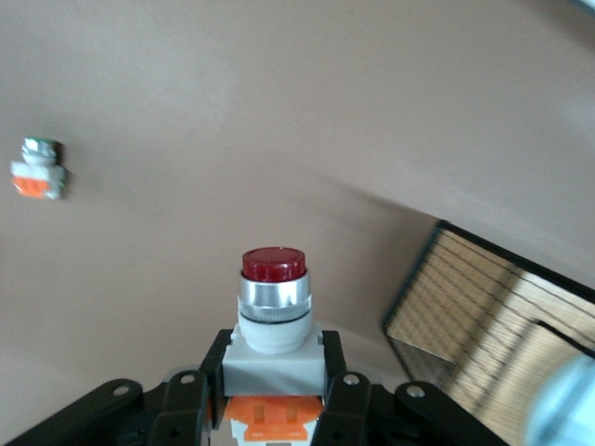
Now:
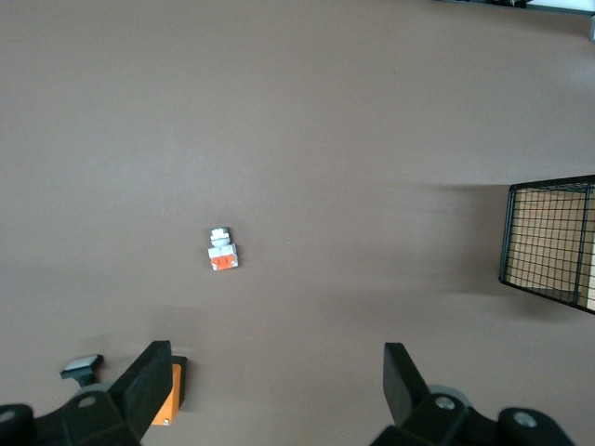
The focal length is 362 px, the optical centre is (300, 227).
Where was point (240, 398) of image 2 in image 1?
[26, 353]
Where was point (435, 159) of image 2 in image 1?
[361, 152]
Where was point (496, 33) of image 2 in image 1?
[506, 13]
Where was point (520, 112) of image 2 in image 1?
[488, 133]
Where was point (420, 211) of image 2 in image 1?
[318, 211]
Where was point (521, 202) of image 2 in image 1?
[440, 246]
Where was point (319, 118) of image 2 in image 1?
[226, 38]
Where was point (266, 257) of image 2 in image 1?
[102, 199]
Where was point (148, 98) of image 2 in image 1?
out of view
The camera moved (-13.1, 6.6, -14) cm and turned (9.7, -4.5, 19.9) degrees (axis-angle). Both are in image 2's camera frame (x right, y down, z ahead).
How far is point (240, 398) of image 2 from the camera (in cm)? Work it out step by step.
In image 1: (26, 353)
Lens distortion: small
Without the rotation = (26, 353) rotated by (-9.7, 4.5, -19.9) degrees = (115, 505)
Parallax in x = 115 - 240 = -125 px
Pixels from centre = 115 - 300 = -185 px
Depth = (focal length · move right - pixels from centre · move ahead) / parallax = (362 · (-13.1) - (-185) · (-14)) / (-125) = (-4742.2 - 2590) / (-125) = -7332.2 / (-125) = 58.7 cm
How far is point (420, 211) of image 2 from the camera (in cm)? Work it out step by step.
In image 1: (318, 211)
Lens distortion: small
Without the rotation = (318, 211) rotated by (-9.7, 4.5, -19.9) degrees = (350, 261)
Parallax in x = 350 - 420 = -70 px
Pixels from centre = 350 - 300 = 50 px
Depth = (focal length · move right - pixels from centre · move ahead) / parallax = (362 · (-13.1) - 50 · (-14)) / (-70) = (-4742.2 - (-700)) / (-70) = -4042.2 / (-70) = 57.7 cm
